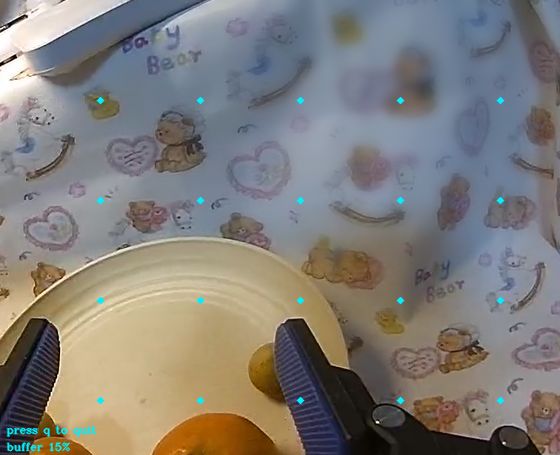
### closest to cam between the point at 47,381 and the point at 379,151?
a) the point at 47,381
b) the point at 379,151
a

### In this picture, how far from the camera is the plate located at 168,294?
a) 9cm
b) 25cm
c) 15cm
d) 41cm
b

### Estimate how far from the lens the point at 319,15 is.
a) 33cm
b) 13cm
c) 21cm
c

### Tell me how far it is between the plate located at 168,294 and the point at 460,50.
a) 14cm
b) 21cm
b

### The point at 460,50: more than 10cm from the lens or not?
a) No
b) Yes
b

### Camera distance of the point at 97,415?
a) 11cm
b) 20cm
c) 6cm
b

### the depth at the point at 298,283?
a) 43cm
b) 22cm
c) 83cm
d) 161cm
b

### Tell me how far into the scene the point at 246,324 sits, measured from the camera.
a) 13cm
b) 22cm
b

